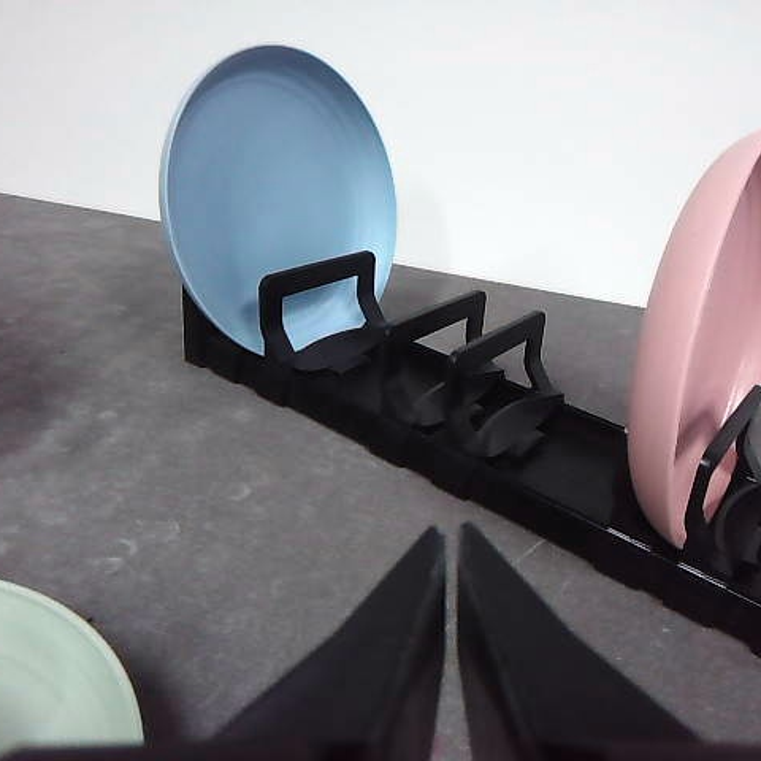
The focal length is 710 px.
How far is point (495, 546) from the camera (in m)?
0.36
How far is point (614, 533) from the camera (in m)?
0.34
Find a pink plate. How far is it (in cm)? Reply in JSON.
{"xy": [749, 244], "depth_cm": 39.1}
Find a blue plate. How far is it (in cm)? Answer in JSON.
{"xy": [273, 170], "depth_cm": 48.7}
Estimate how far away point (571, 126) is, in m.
0.66
